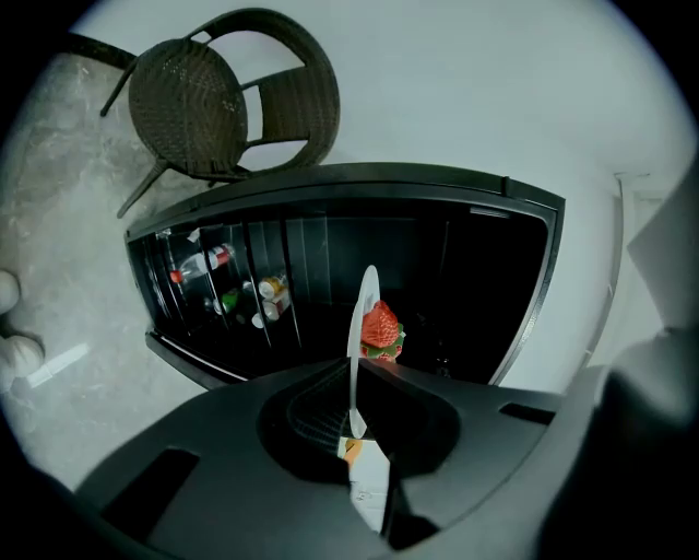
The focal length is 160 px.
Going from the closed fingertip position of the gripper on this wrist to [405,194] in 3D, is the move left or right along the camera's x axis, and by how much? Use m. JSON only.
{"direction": "right", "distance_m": 0.045}

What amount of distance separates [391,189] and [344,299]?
405 mm

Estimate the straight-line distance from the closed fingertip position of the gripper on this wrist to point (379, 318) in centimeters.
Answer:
3.1

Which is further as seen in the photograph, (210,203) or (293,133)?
(293,133)

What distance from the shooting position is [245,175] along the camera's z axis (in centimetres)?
32.5

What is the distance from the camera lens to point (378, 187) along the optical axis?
14.5 cm

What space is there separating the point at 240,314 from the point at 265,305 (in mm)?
81

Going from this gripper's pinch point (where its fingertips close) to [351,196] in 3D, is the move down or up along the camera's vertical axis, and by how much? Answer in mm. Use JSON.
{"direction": "up", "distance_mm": 134}

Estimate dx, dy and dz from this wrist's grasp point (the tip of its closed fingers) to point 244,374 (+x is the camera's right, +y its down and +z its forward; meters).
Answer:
(-0.251, 0.166, 0.197)

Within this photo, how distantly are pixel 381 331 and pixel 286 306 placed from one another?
45.2cm

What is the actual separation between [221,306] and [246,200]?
287mm

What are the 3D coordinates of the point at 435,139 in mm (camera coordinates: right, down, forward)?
(369, -608, 544)

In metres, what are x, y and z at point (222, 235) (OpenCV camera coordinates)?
(-0.467, -0.157, 0.502)

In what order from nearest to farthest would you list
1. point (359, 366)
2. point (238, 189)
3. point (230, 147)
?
point (359, 366), point (238, 189), point (230, 147)

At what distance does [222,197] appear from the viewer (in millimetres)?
171

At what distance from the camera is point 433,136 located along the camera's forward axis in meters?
0.54

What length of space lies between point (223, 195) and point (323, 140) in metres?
0.44

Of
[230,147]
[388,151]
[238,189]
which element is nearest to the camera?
[238,189]

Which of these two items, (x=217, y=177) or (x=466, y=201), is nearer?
(x=466, y=201)

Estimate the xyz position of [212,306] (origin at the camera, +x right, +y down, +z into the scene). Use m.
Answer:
(-0.497, 0.101, 0.487)

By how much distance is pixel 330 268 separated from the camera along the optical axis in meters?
0.48

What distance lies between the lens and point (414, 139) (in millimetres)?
562

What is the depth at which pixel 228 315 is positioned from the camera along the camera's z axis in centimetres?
48.3

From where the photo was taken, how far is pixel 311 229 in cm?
43.5

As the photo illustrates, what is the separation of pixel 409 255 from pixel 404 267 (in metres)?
0.04

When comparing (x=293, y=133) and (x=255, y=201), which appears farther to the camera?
(x=293, y=133)

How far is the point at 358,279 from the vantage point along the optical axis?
49.1 centimetres
